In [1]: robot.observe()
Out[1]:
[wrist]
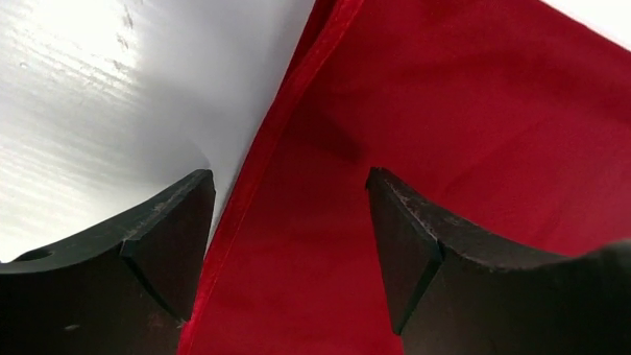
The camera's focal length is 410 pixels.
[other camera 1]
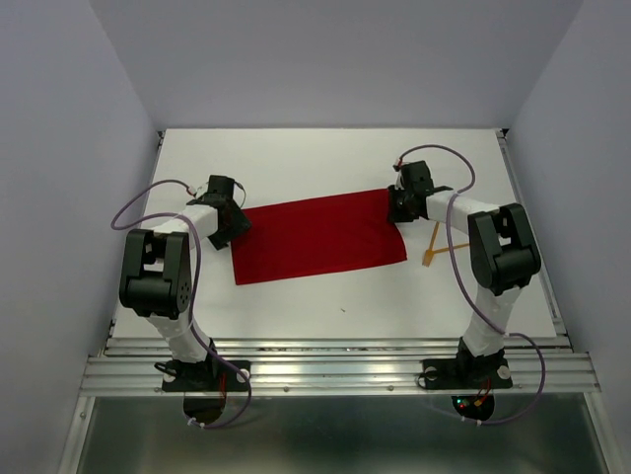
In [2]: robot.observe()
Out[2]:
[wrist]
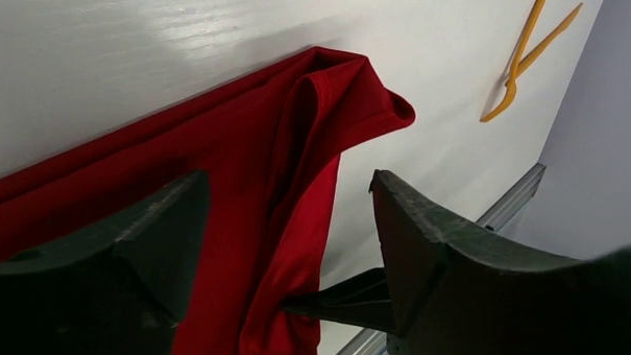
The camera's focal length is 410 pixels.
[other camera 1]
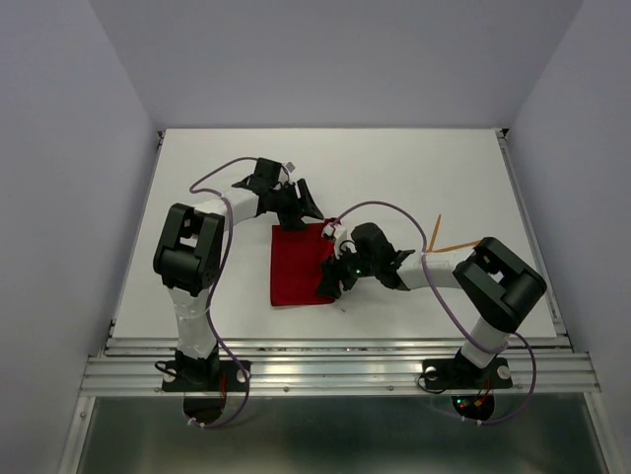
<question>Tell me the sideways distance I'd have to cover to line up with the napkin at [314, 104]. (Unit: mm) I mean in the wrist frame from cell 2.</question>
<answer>10 mm right</answer>
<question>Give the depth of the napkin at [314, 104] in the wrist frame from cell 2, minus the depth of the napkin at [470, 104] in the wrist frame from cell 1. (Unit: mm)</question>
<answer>26 mm</answer>
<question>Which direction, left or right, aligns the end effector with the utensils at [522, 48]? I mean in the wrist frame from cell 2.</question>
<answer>right</answer>
